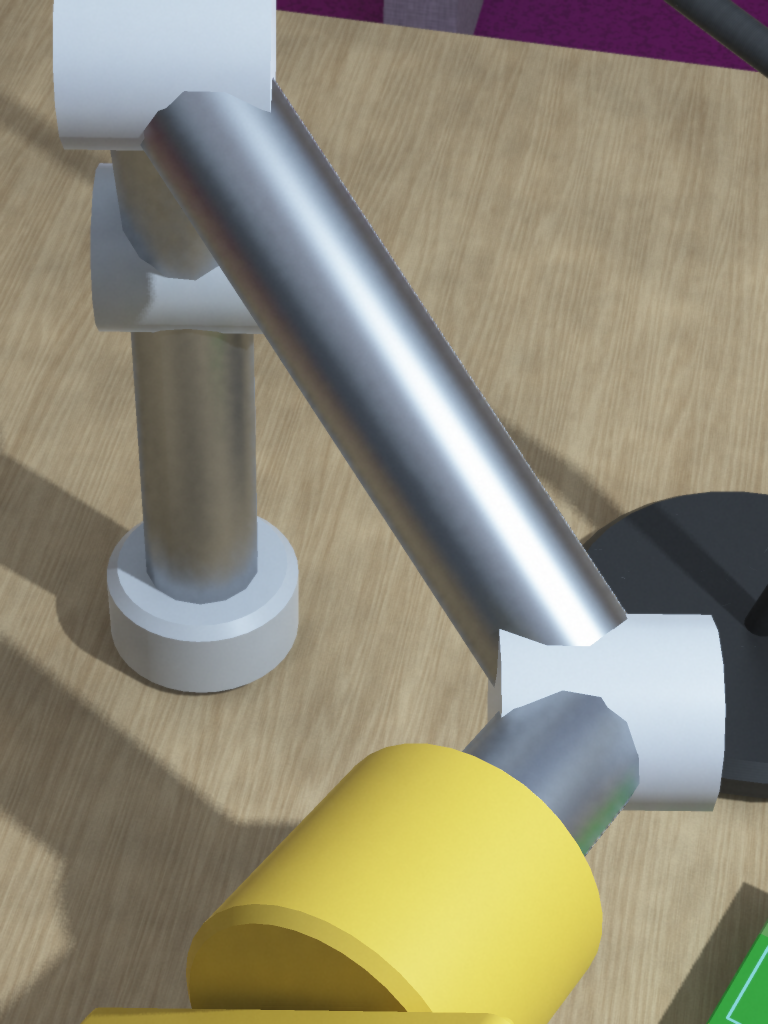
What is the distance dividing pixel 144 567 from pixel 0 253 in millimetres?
242

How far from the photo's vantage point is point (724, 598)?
840 mm

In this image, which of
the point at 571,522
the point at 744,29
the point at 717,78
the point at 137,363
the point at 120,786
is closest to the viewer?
the point at 744,29

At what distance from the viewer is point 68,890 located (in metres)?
0.760

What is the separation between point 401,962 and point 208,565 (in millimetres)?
327

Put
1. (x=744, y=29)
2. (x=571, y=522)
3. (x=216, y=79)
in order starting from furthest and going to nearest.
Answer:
(x=571, y=522), (x=744, y=29), (x=216, y=79)

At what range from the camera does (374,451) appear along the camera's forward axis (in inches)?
23.52

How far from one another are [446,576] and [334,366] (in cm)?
6.2

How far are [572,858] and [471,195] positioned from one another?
0.564 metres

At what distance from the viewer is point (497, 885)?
0.508 meters

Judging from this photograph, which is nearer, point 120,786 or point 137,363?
point 137,363

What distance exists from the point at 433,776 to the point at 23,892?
275 mm

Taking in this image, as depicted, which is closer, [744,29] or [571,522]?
[744,29]

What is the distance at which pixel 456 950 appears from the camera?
0.493 metres

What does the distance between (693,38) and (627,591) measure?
1.975 m

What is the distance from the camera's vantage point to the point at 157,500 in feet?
2.557

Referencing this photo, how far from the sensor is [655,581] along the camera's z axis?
84.5 cm

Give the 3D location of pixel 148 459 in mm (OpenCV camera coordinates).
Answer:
(-79, -18, 768)

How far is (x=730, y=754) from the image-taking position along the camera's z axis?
0.787 metres

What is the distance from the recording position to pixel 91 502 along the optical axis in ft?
2.930

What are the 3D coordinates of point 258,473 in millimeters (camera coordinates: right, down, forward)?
(-50, -15, 907)

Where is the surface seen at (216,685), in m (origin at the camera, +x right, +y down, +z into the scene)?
(-0.060, 0.062, 0.817)

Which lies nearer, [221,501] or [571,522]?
[221,501]
